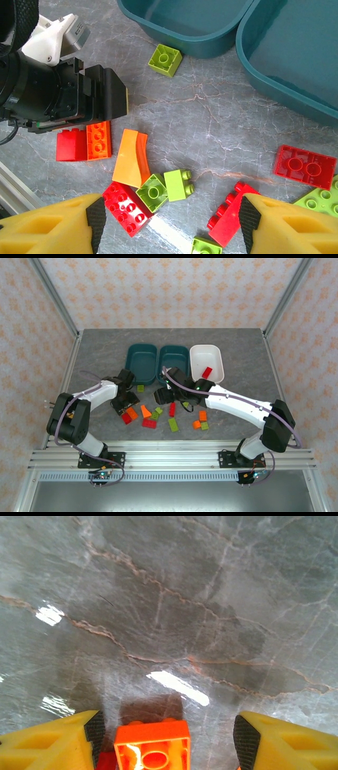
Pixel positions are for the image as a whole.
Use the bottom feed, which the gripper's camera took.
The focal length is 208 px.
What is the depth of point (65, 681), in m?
0.086
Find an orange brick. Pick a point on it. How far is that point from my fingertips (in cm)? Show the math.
Where the fingertips would meet: at (169, 720), depth ≈ 9.4 cm
Orange brick: at (152, 747), depth ≈ 8.8 cm
Ahead = object depth - fingertip depth = 8.8 - 9.4 = -0.6 cm
Right of the fingertips ≈ -0.7 cm
Down from the fingertips ≈ 1.0 cm
Straight-line distance = √(ahead² + right² + down²) = √((-0.6)² + (-0.7)² + 1.0²) = 1.4 cm
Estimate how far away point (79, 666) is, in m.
0.084
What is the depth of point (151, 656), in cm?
8.4
